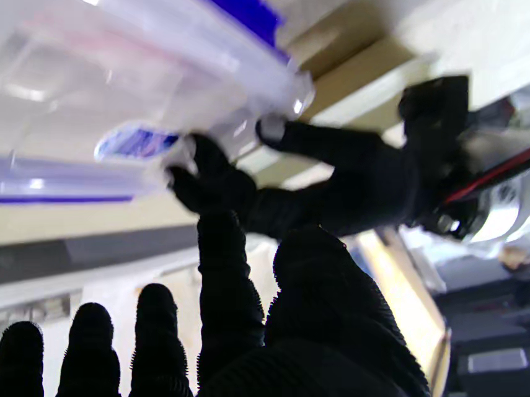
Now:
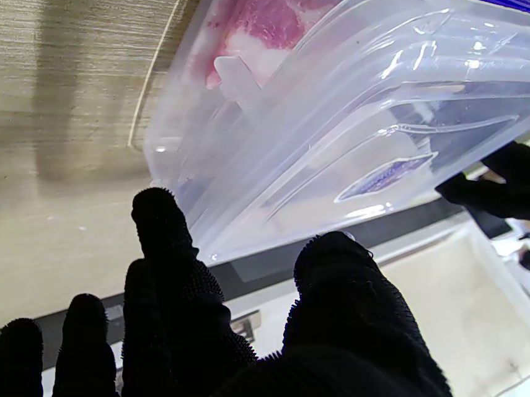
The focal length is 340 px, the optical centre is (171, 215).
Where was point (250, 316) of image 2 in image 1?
[71, 295]
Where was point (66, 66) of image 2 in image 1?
out of view
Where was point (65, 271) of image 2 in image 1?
out of view
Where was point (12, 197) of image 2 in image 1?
out of view
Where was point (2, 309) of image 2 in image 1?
out of view
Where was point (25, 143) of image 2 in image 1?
out of view
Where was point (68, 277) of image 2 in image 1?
out of view
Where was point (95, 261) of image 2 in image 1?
out of view
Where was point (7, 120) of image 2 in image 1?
out of view
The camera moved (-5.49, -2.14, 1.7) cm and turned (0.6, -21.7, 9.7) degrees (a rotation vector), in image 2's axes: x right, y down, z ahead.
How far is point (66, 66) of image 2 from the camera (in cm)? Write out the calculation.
In image 1: out of view, so can't triangulate
Depth by eye ~ 13.1 cm
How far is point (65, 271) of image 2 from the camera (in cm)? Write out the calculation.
In image 1: out of view, so can't triangulate
Depth by eye ~ 33.3 cm
